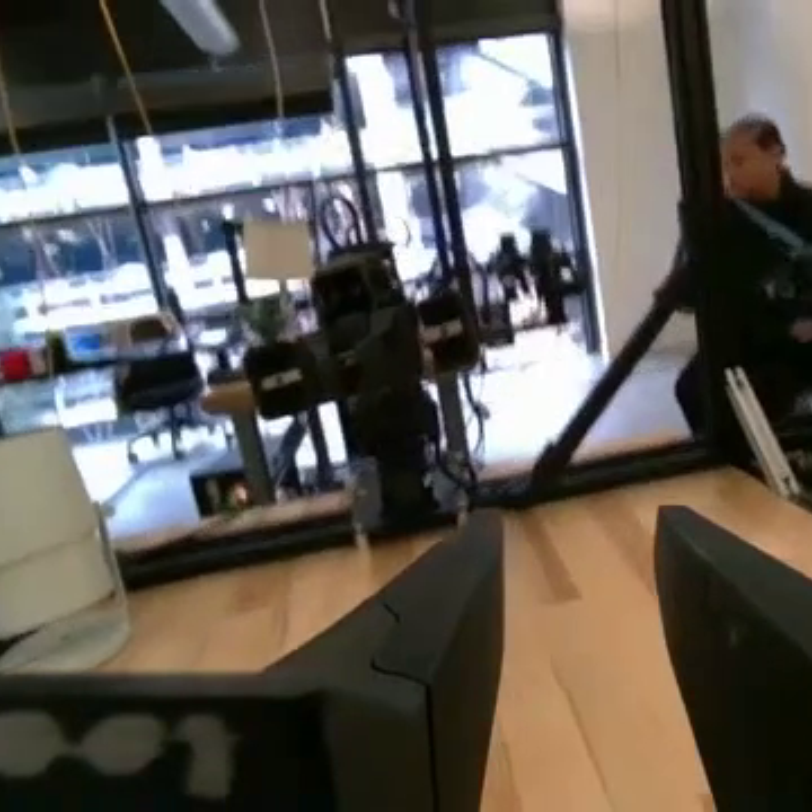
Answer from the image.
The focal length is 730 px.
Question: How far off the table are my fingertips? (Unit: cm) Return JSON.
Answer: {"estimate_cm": 25.5}

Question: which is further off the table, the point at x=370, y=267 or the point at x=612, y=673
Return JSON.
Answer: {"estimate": "point at x=370, y=267"}

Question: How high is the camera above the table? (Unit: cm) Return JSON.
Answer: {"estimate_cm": 30.4}

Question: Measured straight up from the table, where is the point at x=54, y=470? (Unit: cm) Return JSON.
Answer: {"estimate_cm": 16.4}

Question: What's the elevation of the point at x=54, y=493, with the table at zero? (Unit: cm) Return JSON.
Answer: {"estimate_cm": 14.7}

